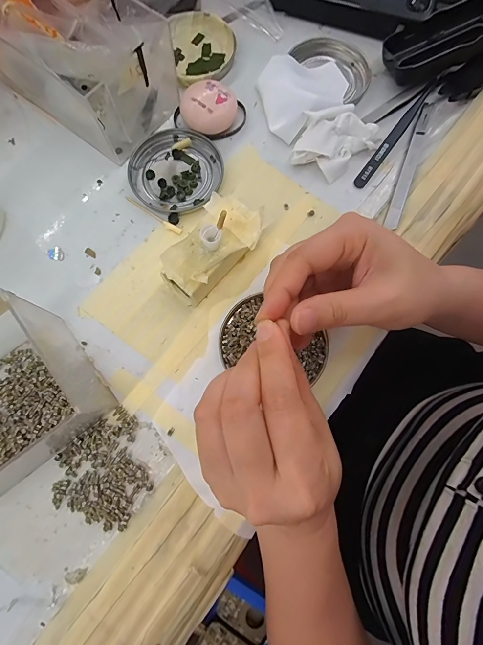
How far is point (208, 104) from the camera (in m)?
0.272
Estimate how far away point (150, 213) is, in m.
0.270
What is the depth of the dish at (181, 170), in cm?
28.0
